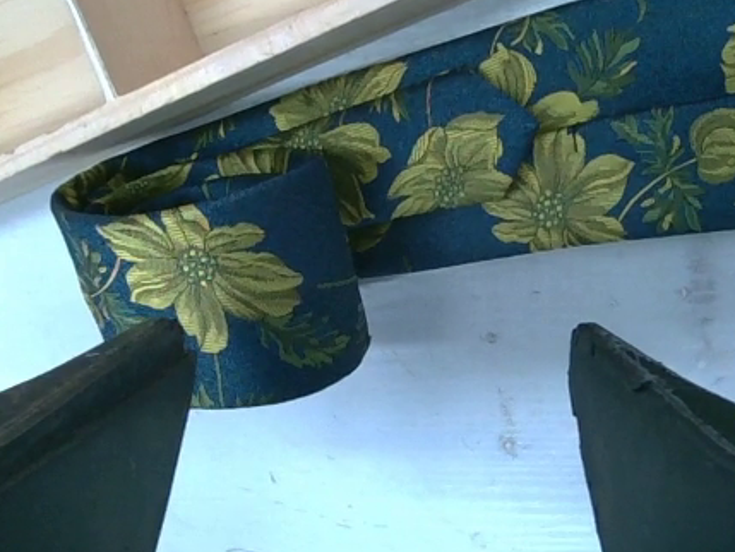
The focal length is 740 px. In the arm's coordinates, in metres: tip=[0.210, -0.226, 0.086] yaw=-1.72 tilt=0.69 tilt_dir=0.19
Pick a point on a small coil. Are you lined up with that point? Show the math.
Small coil: pixel (220, 285)
Spot straight below the gripper: (445, 257)
Gap right in the image ~ -0.038 m
Gap up in the image ~ 0.005 m, after correcting for the viewing angle (in raw pixels, the point is below the landing spot)
Image right, in the arm's axes = (cos(yaw), sin(yaw)) = (cos(-1.72), sin(-1.72)) = (-0.149, -0.989)
Image up, in the arm's axes = (-sin(yaw), cos(yaw)) = (0.989, -0.149)
Move = gap right * image right + gap up * image up = -0.038 * (-0.149, -0.989) + 0.005 * (0.989, -0.149) = (0.011, 0.037) m
New position = tip + move = (0.210, -0.226) + (0.011, 0.037) = (0.221, -0.189) m
Distance to move = sqrt(0.011**2 + 0.037**2) = 0.039 m
Lined up (within 0.02 m)? 0.039 >= 0.02, so no
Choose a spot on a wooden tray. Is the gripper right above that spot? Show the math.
Wooden tray: pixel (365, 23)
Spot straight below the gripper: (445, 257)
Gap right in the image ~ -0.014 m
Gap up in the image ~ 0.063 m
Image right, in the arm's axes = (cos(yaw), sin(yaw)) = (cos(-1.72), sin(-1.72)) = (-0.149, -0.989)
Image up, in the arm's axes = (-sin(yaw), cos(yaw)) = (0.989, -0.149)
Move = gap right * image right + gap up * image up = -0.014 * (-0.149, -0.989) + 0.063 * (0.989, -0.149) = (0.064, 0.004) m
New position = tip + move = (0.210, -0.226) + (0.064, 0.004) = (0.274, -0.222) m
Distance to move = sqrt(0.064**2 + 0.004**2) = 0.064 m
Lined up (within 0.02 m)? 0.064 >= 0.02, so no
